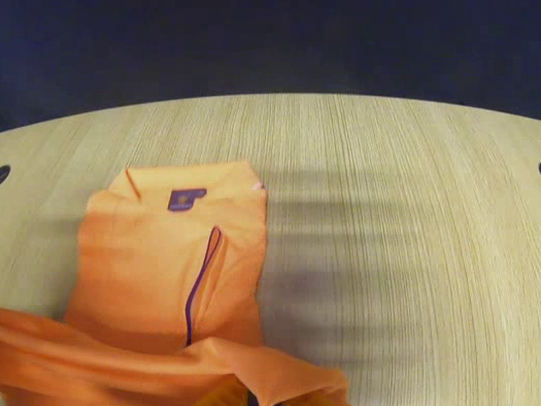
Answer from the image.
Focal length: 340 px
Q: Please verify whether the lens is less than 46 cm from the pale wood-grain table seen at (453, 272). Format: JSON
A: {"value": true}
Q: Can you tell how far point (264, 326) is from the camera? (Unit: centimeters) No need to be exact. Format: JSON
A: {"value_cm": 26}
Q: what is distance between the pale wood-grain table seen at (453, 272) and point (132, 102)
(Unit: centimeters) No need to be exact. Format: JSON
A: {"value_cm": 53}
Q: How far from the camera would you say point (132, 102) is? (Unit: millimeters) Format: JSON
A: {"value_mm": 493}
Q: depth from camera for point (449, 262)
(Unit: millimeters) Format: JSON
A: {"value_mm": 281}
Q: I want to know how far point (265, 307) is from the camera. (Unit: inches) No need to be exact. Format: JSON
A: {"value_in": 11}
